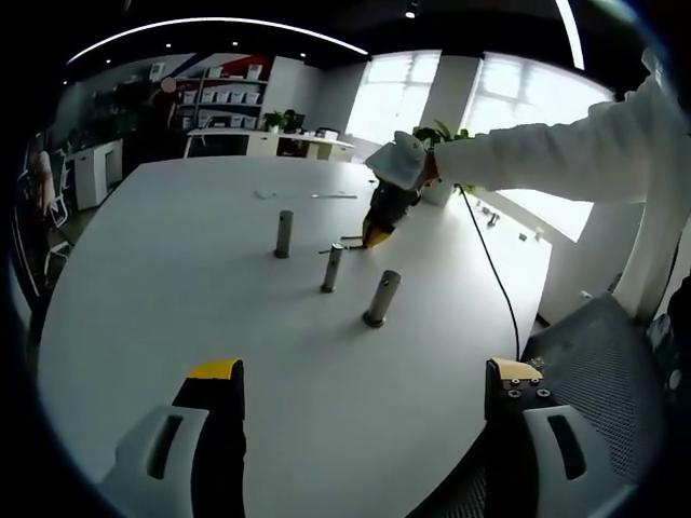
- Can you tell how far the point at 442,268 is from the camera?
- Approximately 16.9 in.
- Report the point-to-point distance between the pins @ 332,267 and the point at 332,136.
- Approximately 153.3 in.
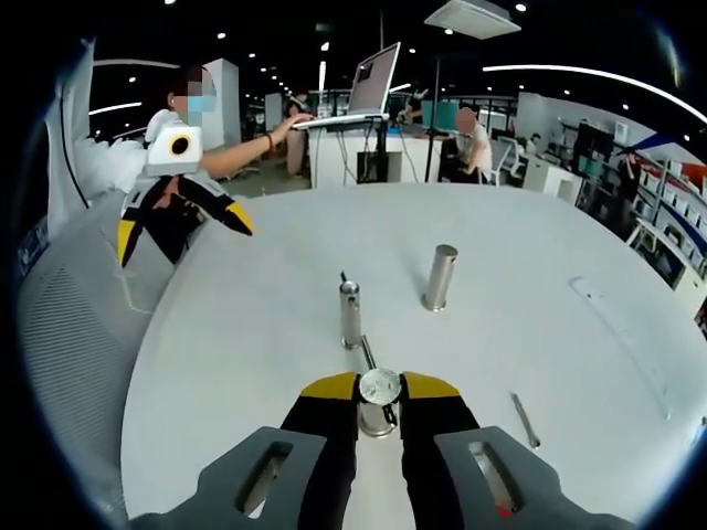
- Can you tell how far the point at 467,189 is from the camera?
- Approximately 22.6 in.
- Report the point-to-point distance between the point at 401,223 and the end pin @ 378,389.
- Approximately 12.5 in.
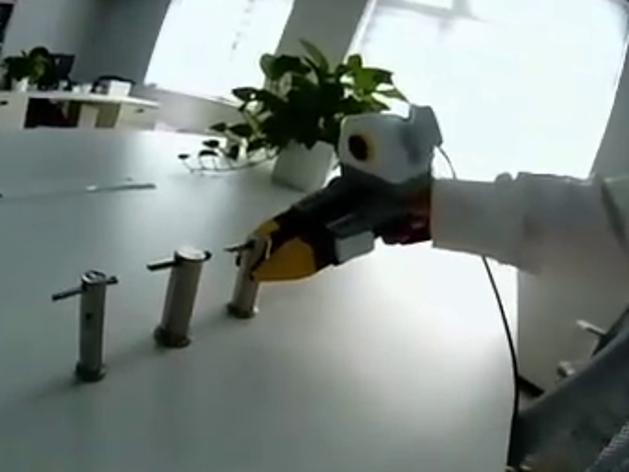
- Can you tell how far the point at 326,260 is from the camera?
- Approximately 12.1 in.
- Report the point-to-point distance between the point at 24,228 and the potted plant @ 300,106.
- Approximately 25.7 in.
